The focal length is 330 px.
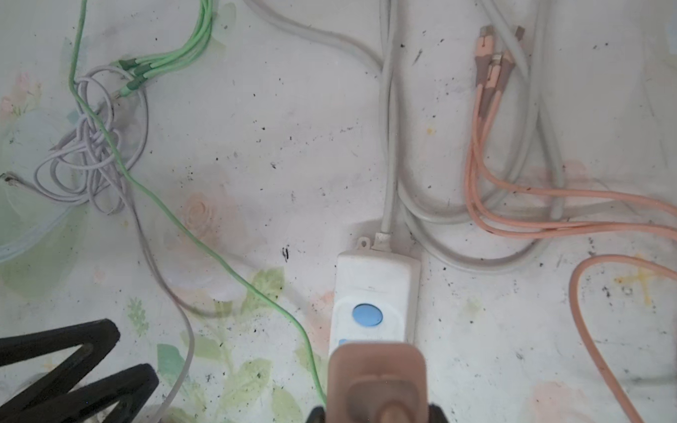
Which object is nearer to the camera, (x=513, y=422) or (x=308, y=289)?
(x=513, y=422)

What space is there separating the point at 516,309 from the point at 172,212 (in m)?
0.295

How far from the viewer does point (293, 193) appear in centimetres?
27.0

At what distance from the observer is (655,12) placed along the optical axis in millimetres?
176

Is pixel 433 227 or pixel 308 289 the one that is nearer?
pixel 433 227

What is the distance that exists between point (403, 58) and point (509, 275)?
0.516ft

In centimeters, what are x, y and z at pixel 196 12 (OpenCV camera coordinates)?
(-12.5, -16.6, 33.0)

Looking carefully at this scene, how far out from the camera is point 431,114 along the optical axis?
227 mm

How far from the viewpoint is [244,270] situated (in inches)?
11.22

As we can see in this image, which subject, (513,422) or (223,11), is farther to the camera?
(223,11)

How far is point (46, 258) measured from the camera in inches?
15.72

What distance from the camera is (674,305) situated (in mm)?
159

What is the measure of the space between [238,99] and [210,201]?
8.5 cm

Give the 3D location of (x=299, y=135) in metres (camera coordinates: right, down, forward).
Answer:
(-0.029, -0.055, 0.272)

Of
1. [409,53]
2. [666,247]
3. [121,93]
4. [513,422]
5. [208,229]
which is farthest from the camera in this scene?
[121,93]

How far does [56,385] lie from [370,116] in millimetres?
233

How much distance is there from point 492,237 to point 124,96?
14.43 inches

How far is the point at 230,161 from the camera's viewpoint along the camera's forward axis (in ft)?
0.981

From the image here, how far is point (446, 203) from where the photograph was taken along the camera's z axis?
21.7 centimetres

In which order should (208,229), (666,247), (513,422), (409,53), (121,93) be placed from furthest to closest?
(121,93) > (208,229) > (409,53) > (513,422) > (666,247)

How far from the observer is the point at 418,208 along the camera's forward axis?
219 millimetres

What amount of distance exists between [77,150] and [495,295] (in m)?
0.396

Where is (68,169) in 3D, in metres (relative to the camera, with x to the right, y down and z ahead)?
(-0.282, -0.041, 0.394)
